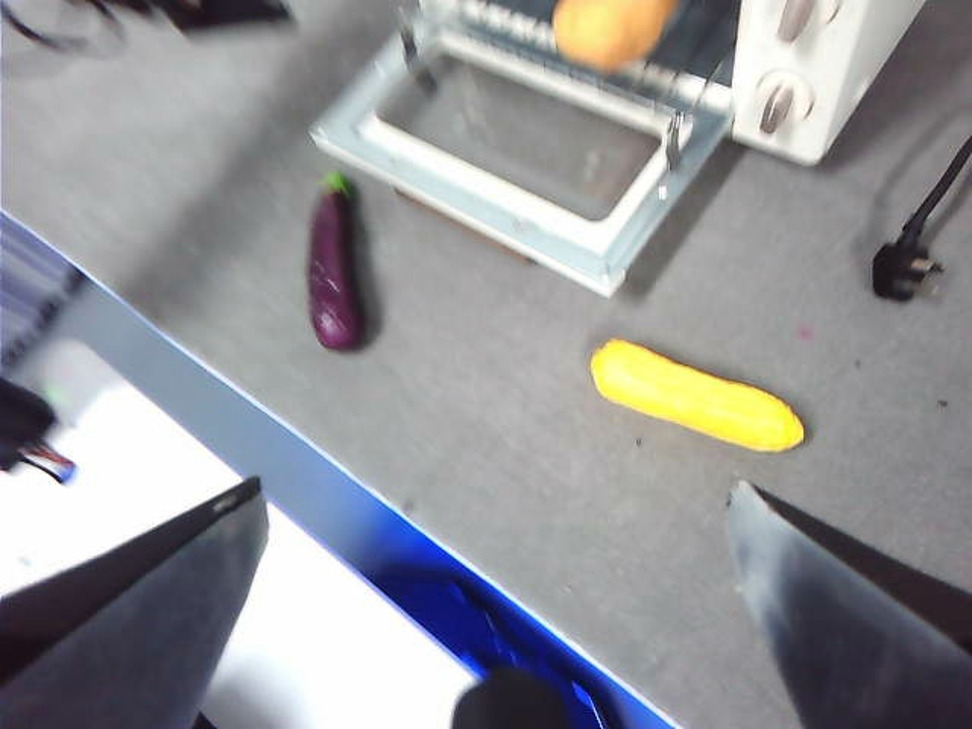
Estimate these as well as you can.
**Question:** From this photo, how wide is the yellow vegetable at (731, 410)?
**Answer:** 34 millimetres

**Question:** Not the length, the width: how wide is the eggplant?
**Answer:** 33 millimetres

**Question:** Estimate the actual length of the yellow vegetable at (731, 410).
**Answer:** 134 millimetres

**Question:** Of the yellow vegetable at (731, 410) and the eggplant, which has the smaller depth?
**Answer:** the yellow vegetable

